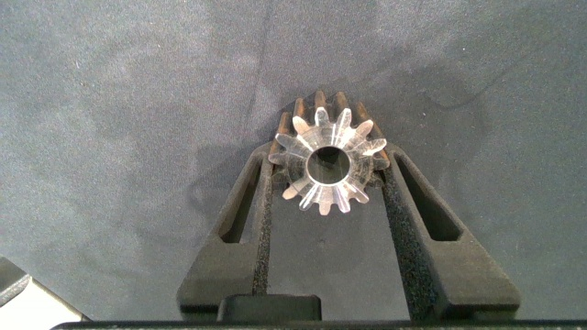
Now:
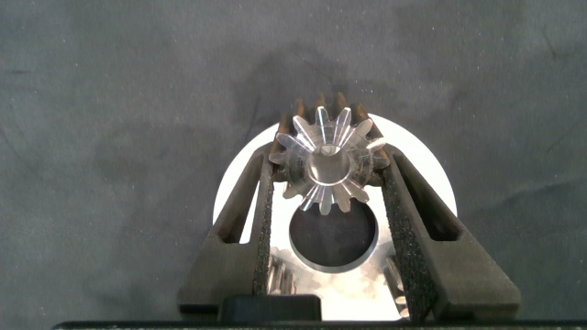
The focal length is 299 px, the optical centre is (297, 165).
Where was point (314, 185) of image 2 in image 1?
moved
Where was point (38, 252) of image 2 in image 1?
out of view
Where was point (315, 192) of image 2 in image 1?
moved
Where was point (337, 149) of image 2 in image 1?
moved
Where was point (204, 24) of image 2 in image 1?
out of view
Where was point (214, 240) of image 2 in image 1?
on the gripper
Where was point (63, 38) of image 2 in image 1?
out of view
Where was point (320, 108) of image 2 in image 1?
moved
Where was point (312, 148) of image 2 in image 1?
moved
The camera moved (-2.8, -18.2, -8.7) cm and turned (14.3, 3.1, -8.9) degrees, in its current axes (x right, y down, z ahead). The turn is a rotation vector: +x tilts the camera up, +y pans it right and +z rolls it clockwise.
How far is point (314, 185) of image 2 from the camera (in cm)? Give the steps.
Match in image 1: it moved, so can't triangulate
Depth: about 10.5 cm
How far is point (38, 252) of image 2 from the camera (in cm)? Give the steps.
Match in image 1: out of view, so can't triangulate
Depth: about 18.8 cm
